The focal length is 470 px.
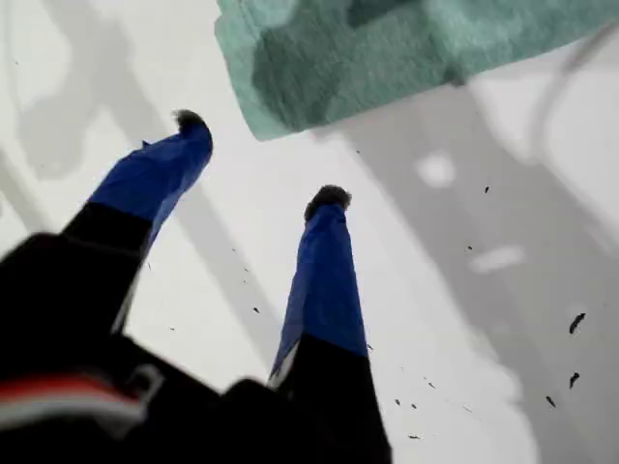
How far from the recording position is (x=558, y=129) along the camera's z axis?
0.163m

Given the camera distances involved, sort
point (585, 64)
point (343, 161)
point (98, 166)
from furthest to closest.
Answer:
point (98, 166) > point (343, 161) > point (585, 64)

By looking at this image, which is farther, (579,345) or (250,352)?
(250,352)

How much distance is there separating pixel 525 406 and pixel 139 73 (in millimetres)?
243

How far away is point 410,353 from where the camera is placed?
0.795ft

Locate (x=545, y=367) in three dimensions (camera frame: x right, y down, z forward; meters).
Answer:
(0.104, 0.059, 0.210)

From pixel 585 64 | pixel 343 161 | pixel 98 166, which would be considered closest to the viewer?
pixel 585 64

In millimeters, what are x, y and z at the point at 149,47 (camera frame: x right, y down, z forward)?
(-73, -86, 221)

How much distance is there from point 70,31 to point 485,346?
252mm

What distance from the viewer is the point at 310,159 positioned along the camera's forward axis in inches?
8.32

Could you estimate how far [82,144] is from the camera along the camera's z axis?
277mm

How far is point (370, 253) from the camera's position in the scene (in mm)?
222

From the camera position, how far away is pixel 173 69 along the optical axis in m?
0.220

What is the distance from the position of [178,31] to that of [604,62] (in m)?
0.165

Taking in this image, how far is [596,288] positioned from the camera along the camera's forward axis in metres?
0.182

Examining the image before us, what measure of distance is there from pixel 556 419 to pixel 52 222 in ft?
1.070

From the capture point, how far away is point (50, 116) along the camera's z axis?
27.7 centimetres

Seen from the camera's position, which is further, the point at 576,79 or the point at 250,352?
the point at 250,352

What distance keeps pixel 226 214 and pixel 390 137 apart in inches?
4.01

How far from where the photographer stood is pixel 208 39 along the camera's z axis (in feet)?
0.672

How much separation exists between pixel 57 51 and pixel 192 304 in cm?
16.1

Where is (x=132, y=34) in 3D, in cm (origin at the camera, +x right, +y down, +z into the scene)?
(-8.1, -9.2, 22.2)

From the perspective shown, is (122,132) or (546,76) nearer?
(546,76)
